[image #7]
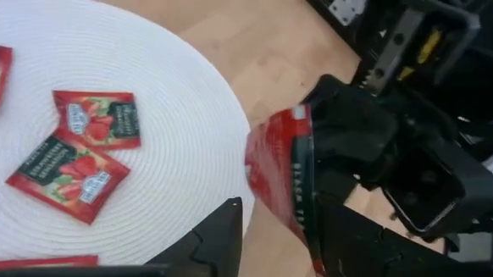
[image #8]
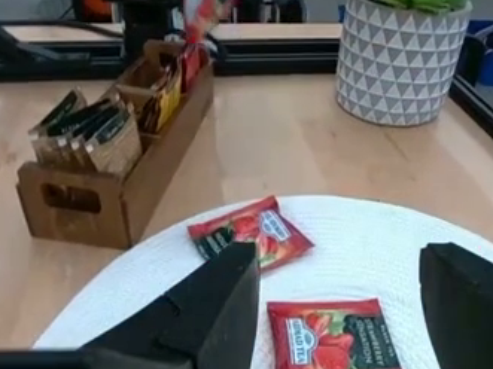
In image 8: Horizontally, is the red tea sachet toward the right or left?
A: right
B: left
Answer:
A
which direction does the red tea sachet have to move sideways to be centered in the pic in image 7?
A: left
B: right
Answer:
B
